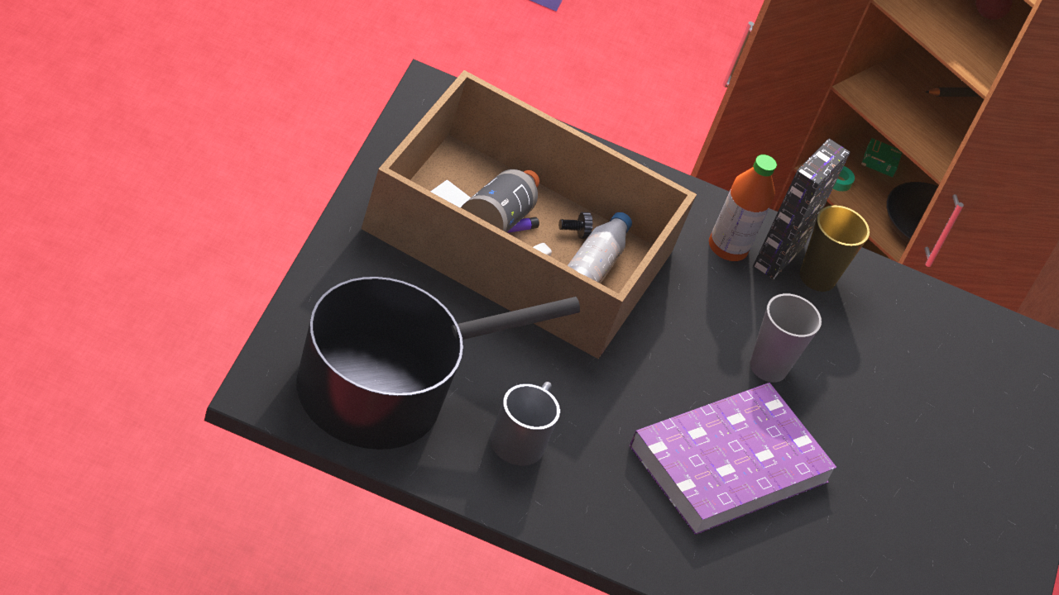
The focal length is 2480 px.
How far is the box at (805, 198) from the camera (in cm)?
367.8
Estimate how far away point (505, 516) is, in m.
3.19
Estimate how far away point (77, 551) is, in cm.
410.9
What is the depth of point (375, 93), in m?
5.04
